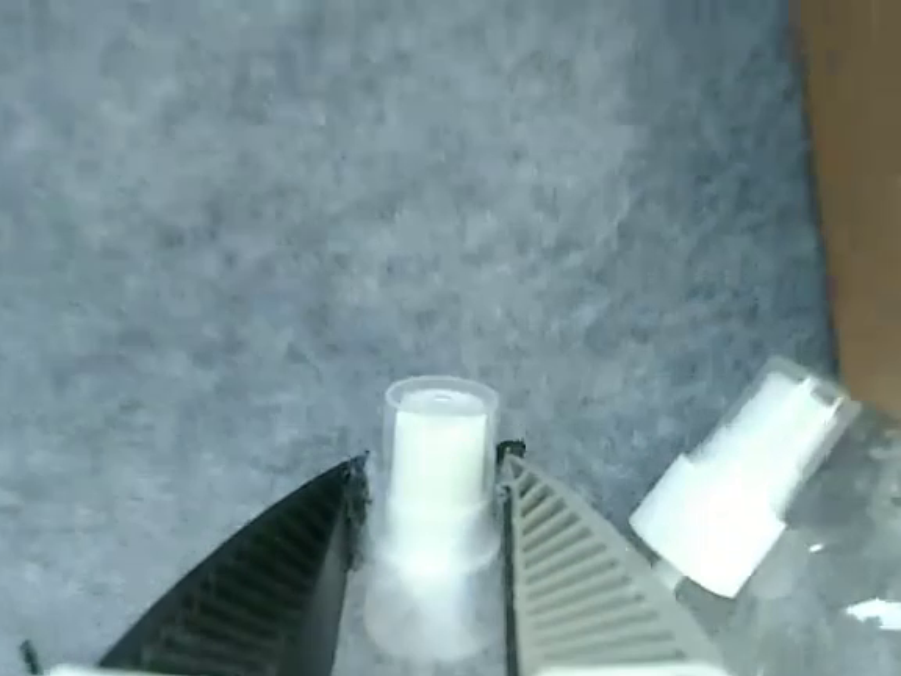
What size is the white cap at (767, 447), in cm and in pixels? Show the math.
Physical size ≈ 4.1 cm
Endpoints: (675, 567), (820, 380)
Size in pixels = √((820 - 675)² + (567 - 380)²) = 237 px
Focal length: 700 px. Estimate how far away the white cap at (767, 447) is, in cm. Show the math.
Distance = focal length · physical size / size in pixels = 700 · 4.1 / 237 = 12.1 cm
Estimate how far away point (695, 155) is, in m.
0.12
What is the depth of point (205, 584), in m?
0.10
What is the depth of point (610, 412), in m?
0.14
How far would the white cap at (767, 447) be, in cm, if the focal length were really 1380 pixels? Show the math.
Distance = focal length · physical size / size in pixels = 1380 · 4.1 / 237 = 23.9 cm
